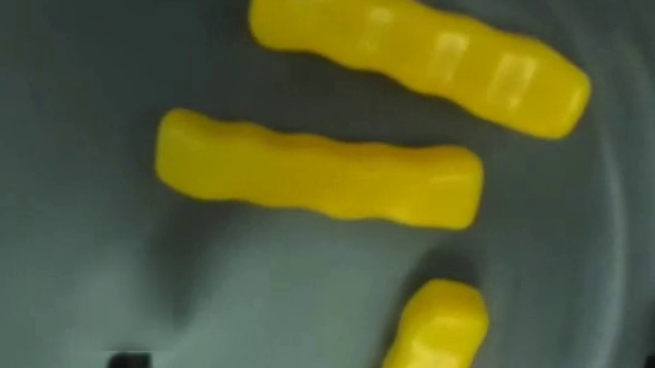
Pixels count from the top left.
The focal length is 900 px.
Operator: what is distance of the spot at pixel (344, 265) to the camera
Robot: ~172 mm
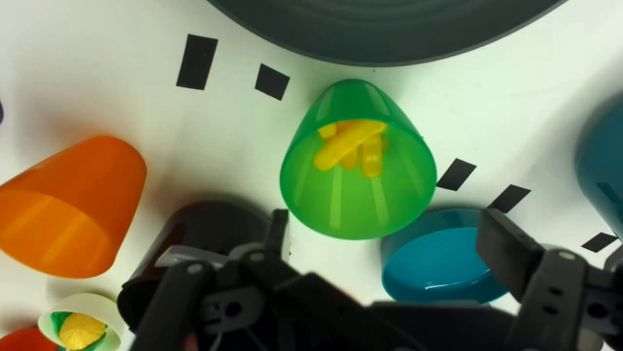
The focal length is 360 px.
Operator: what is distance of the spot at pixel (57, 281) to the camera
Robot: ~380 mm
